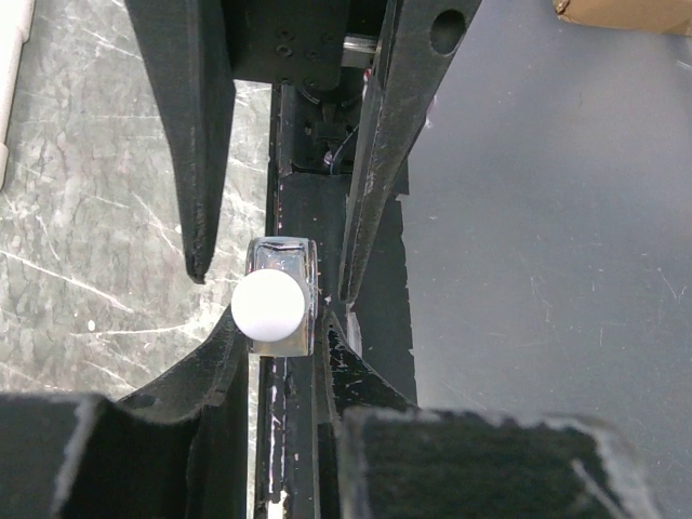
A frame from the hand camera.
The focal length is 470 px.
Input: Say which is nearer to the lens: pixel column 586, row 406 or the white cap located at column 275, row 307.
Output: white cap located at column 275, row 307
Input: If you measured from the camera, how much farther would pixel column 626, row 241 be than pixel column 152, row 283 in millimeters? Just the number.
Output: 109
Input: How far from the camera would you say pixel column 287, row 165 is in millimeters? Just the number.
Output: 436
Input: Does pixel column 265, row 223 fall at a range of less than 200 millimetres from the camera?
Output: No.
